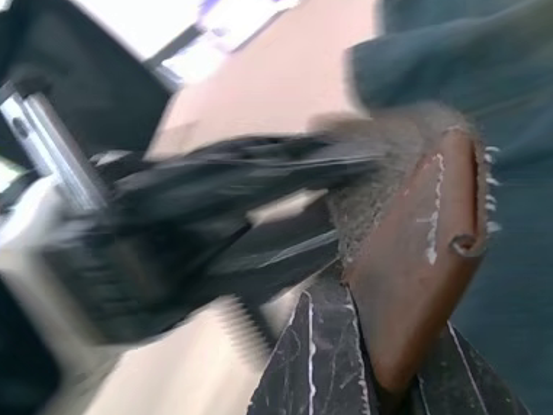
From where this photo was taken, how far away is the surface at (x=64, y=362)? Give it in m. 0.150 m
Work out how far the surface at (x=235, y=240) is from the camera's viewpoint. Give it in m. 0.156 m
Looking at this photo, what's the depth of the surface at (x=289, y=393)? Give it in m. 0.064 m
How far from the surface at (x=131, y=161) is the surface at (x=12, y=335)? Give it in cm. 5.3 cm
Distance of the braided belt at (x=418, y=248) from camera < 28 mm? Nope
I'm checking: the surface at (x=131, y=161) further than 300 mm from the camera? Nope
